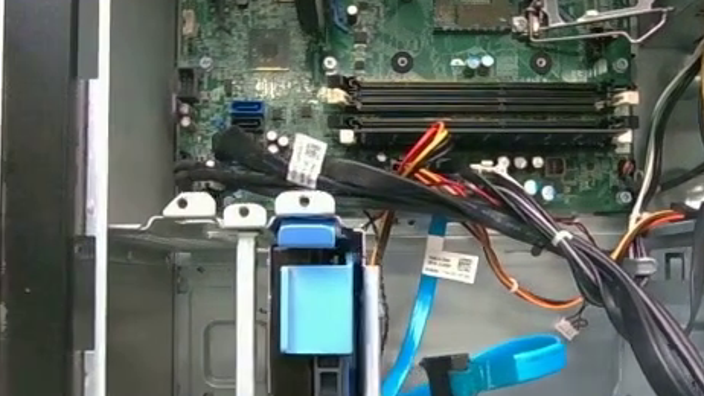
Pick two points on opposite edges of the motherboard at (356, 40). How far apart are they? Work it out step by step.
True size ~ 24.5 cm
Endpoints: (179, 37), (633, 47)
Size in the image = sqrt((633 - 179)**2 + (47 - 37)**2) = 454 px
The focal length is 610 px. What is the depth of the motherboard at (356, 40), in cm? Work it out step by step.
Distance = focal length * true size / size in the image = 610 * 24.5 / 454 = 32.9 cm
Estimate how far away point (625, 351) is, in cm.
27.7
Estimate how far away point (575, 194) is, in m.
0.324
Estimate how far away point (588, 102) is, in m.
0.320
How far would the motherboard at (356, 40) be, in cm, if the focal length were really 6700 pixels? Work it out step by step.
Distance = focal length * true size / size in the image = 6700 * 24.5 / 454 = 361.6 cm
